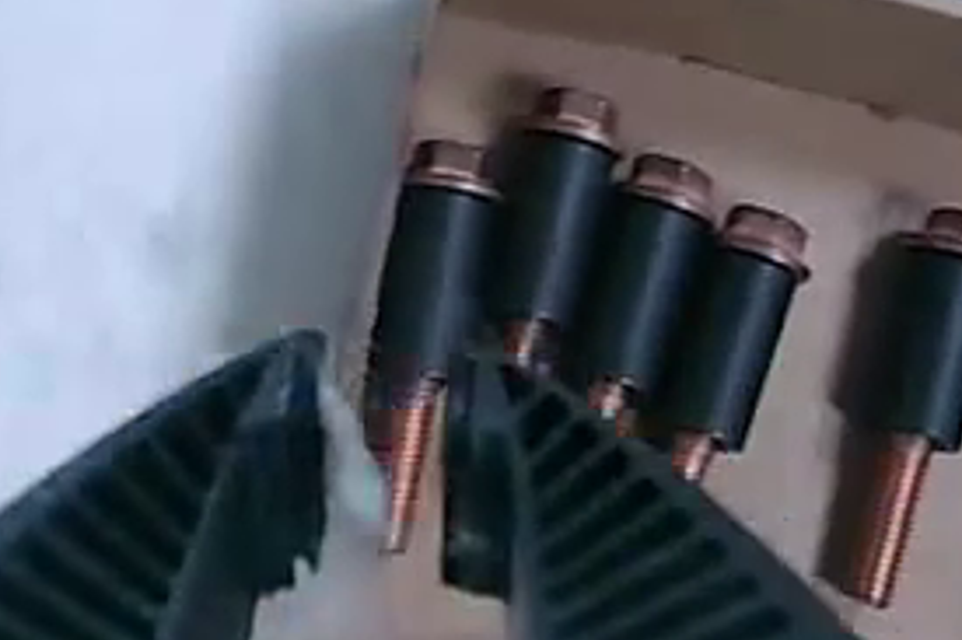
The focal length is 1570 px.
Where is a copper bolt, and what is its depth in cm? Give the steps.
Pixel: (900, 459)
Endpoints: (862, 599), (907, 434)
Size in pixels = √((907 - 862)² + (599 - 434)²) = 171 px
Physical size ≈ 3.0 cm
Depth = focal length · physical size / size in pixels = 1570 · 3.0 / 171 = 27.5 cm
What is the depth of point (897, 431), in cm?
28.1
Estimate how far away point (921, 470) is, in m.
0.281
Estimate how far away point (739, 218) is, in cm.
27.9
